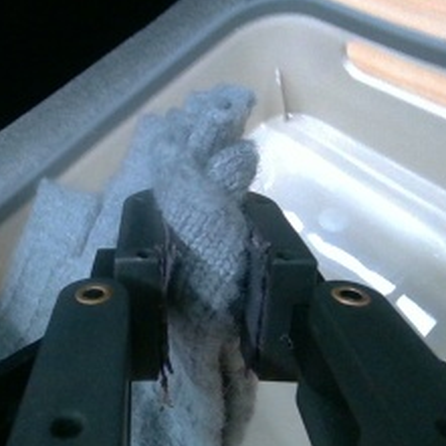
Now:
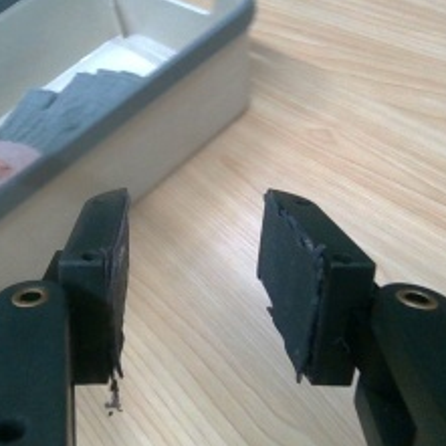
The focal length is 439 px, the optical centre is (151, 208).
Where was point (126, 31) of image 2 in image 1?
[288, 108]
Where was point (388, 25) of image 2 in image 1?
out of view
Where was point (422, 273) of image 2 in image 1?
out of view
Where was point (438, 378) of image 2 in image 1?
on the gripper
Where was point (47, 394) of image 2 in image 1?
on the gripper
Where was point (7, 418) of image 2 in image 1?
on the gripper
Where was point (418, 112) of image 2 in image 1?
out of view
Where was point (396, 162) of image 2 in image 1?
out of view
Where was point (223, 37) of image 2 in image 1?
out of view
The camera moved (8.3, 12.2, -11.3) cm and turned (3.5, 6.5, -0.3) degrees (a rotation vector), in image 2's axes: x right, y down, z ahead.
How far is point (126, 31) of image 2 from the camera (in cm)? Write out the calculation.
Match in image 1: (288, 108)
Lens distortion: small
Without the rotation = (288, 108) rotated by (-3.5, -6.5, 0.3) degrees = (234, 139)
Disparity in x = 234 - 126 = 108 px
Pixels from centre = 234 - 151 = 83 px
Depth = (focal length * move right - pixels from centre * move ahead) / disparity = (439 * 8.3 - 83 * (-11.3)) / 108 = (3643.7 - (-937.9)) / 108 = 4581.6 / 108 = 42.4 cm
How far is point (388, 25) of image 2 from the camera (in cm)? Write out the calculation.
Match in image 1: out of view, so can't triangulate
Depth ≈ 34.4 cm
